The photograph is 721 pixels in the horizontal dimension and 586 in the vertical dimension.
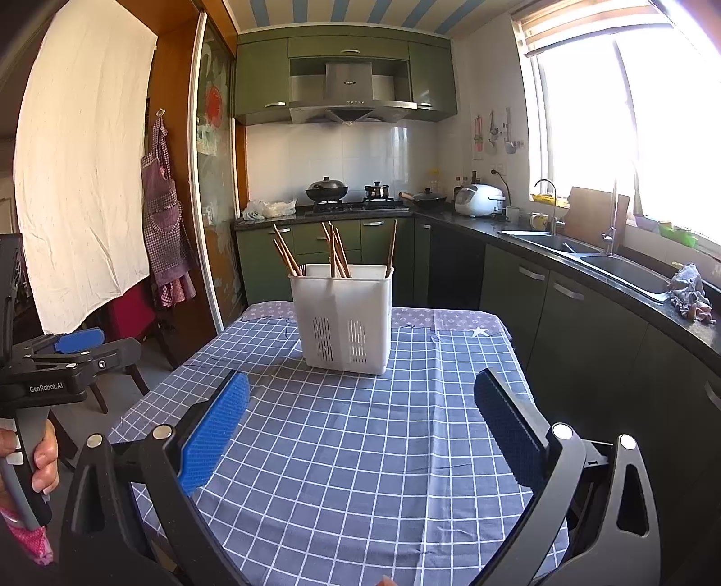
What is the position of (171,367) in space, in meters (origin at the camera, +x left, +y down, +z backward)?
(1.257, 0.470, -1.520)

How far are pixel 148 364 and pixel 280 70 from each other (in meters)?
2.359

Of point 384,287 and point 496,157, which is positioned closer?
point 384,287

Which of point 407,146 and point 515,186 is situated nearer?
point 515,186

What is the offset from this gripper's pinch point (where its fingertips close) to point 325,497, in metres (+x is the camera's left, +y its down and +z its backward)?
(0.034, 0.168, -0.099)

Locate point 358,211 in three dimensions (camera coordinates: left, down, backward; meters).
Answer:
(-0.002, -0.606, -1.897)

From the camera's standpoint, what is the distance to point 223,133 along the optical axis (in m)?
1.488

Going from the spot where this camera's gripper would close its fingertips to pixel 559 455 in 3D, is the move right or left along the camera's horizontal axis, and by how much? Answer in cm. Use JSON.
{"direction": "right", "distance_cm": 5.6}

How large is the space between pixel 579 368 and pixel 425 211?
147.8 centimetres

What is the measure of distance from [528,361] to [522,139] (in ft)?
4.481

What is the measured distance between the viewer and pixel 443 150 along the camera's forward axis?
2165mm

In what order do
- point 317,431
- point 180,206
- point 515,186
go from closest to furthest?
point 317,431 < point 180,206 < point 515,186

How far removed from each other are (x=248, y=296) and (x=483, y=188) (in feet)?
5.892

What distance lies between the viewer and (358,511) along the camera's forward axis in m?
0.213

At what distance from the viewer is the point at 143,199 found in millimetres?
1031

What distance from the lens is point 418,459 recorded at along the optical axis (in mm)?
269

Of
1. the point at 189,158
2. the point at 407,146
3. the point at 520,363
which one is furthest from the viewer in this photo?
the point at 407,146

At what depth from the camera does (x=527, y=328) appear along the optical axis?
886 millimetres

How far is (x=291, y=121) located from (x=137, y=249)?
1.632 m

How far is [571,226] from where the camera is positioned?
1.045 m

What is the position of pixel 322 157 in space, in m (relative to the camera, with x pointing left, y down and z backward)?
(0.300, -1.186, -2.139)

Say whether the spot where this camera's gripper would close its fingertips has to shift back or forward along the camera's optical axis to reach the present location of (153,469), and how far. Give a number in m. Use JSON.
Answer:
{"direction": "back", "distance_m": 0.081}

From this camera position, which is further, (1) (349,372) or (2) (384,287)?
(1) (349,372)

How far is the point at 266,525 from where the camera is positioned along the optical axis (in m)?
0.191

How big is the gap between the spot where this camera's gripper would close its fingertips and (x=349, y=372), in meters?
0.311

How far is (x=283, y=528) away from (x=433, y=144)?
2.732 m

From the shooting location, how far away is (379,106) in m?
1.655
